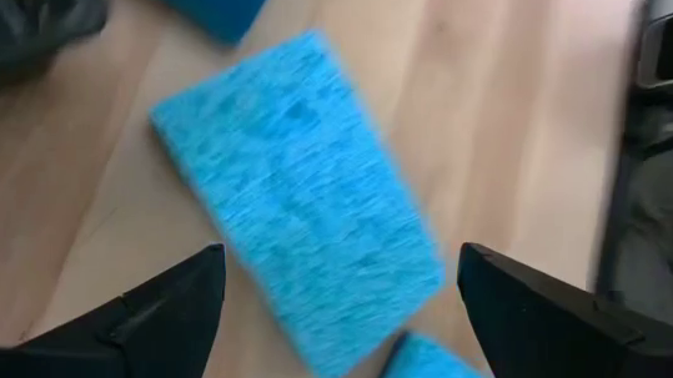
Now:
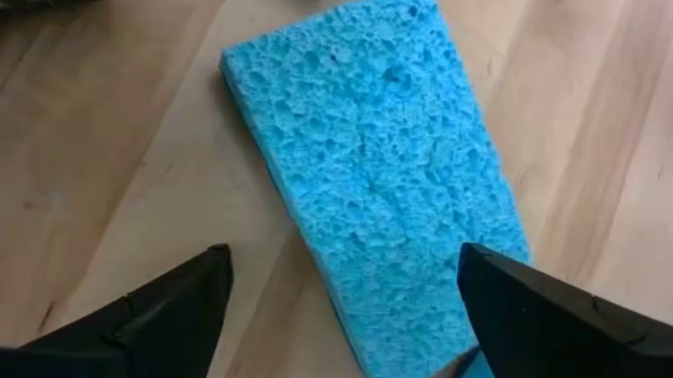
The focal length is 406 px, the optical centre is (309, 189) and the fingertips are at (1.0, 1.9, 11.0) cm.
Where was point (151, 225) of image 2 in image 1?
[103, 258]
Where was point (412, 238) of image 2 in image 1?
[327, 245]
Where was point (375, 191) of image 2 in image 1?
[288, 210]
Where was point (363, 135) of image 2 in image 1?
[273, 165]
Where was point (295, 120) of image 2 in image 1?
[214, 160]
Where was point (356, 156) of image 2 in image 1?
[268, 183]
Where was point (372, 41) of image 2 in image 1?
[273, 88]
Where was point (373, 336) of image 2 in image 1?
[304, 330]
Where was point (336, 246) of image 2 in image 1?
[261, 258]
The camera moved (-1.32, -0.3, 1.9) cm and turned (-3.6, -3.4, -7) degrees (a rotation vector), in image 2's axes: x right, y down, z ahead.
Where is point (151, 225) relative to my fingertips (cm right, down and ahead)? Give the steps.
Same point in image 1: (103, 258)
Lens distortion: small, but the parallax is too slight for a reliable depth
Estimated depth: about 9.1 cm
Right of the camera = (x - centre x) * depth / focal length = (151 - 309) * 9.1 / 406 = -3.5 cm
Down from the camera = (y - centre y) * depth / focal length = (225 - 189) * 9.1 / 406 = 0.8 cm
From the fingertips = (right, down, depth) - fingertips = (-3.5, 0.8, 9.1) - (1.0, 1.9, 11.0) = (-4.5, -1.1, -1.9) cm
Would the fingertips close on that exact spot? maybe
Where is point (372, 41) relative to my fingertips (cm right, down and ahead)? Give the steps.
Same point in image 1: (273, 88)
Lens distortion: small
With the camera's turn undone = (273, 88) rotated by (3.6, 3.4, 7) degrees = (311, 59)
Parallax in x = 311 - 372 = -61 px
Pixels from centre = 311 - 309 = 2 px
Depth = (focal length * move right - pixels from centre * move ahead) / parallax = (406 * (-1.32) - 2 * 1.9) / (-61) = (-535.92 - 3.8) / (-61) = -539.72 / (-61) = 8.8 cm
Right of the camera = (x - centre x) * depth / focal length = (372 - 309) * 8.8 / 406 = 1.4 cm
Down from the camera = (y - centre y) * depth / focal length = (41 - 189) * 8.8 / 406 = -3.2 cm
From the fingertips = (right, down, depth) - fingertips = (1.4, -3.2, 8.8) - (1.0, 1.9, 11.0) = (0.4, -5.1, -2.2) cm
Would the fingertips close on that exact spot? no
